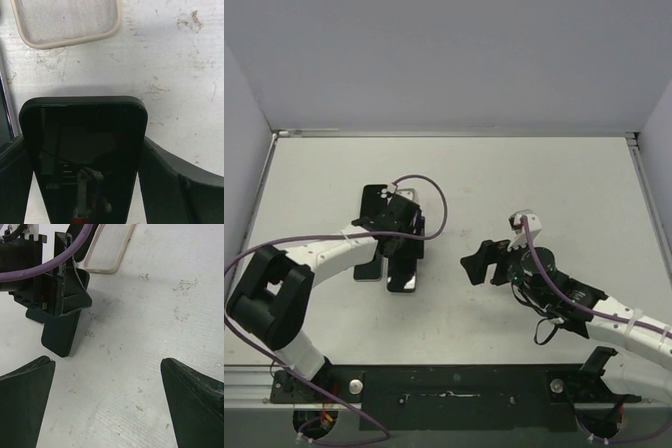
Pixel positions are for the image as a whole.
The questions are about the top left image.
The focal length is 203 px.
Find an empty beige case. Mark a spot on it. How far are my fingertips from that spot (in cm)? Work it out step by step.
Where the fingertips would meet: pixel (85, 137), depth ≈ 14.9 cm
Empty beige case: pixel (66, 21), depth ≈ 15.4 cm
Forward = object depth − fingertip depth = 15.4 − 14.9 = 0.5 cm
Right of the fingertips ≈ -1.5 cm
Down from the fingertips ≈ -8.8 cm
Total distance = √(forward² + right² + down²) = √(0.5² + (-1.5)² + (-8.8)²) = 8.9 cm
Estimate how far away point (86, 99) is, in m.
0.122
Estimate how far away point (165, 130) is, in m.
0.185
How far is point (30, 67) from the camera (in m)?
0.165
